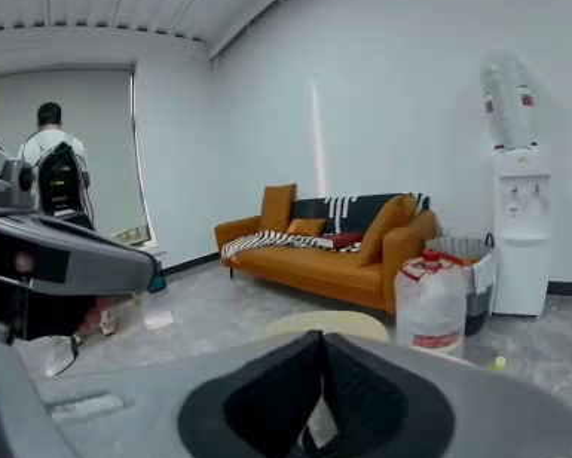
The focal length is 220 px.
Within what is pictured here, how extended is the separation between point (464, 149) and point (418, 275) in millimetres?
974

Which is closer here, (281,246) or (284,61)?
(281,246)

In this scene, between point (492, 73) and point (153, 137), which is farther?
point (153, 137)

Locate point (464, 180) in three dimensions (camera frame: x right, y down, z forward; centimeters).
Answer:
(107.0, -29.0, 109.2)

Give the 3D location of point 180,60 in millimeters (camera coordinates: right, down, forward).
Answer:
(-1409, -2112, 2372)

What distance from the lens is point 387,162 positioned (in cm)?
144.1

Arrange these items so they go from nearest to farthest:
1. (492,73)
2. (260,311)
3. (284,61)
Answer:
1. (492,73)
2. (260,311)
3. (284,61)

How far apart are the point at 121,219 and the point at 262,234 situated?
5.605 ft

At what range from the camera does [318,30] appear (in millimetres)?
1541

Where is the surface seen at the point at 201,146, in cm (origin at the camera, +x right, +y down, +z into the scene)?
(-109.4, -103.4, 272.4)

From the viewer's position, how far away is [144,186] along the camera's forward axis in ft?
7.826

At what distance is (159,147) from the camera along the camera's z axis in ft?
7.957

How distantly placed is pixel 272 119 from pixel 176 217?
160.8 centimetres

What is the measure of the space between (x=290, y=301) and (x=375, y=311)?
0.622 metres

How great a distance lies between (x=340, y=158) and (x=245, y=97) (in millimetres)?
1492

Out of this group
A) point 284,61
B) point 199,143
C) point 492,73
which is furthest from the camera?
point 199,143

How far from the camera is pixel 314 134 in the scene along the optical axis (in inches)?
72.46

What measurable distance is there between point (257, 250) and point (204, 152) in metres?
1.758

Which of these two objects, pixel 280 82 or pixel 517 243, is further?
pixel 280 82

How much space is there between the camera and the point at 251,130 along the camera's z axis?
2.420m

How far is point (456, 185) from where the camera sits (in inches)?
44.46

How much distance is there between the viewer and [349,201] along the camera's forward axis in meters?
1.683

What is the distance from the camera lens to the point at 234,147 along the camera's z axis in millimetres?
2732
